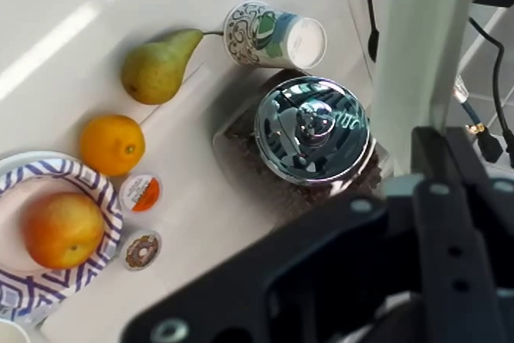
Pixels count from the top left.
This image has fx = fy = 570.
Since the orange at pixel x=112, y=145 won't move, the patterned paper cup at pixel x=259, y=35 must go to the left in the image to meet it.
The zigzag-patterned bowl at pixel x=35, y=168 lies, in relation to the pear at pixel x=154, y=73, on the left side of it in the image.
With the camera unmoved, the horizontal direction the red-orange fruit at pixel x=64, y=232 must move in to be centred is right.
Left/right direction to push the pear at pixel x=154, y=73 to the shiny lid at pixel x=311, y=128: right.
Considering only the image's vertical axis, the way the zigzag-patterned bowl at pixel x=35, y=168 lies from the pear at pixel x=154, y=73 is down.
